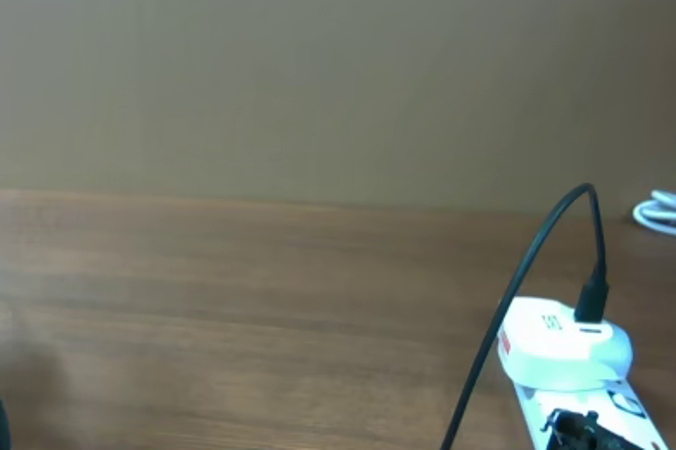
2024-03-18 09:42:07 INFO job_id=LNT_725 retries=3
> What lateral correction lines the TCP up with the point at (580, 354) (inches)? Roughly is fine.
7 to the right
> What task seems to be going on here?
No clear task can be made out, though a charger with a cable attached is in place on a power strip.
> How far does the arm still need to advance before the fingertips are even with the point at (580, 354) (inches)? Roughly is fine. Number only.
8
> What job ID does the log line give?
The job ID is LNT_725.
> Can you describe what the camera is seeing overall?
A mostly empty surface meets a plain, dull-coloured wall. In the lower right, a white power strip holds a white charger with a black cable plugged into it, and something black sits on the strip near the bottom edge. Part of a coiled white cable shows at the right edge.
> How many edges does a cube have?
A cube has 12 edges.
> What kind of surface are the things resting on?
A brown wood-grain surface.
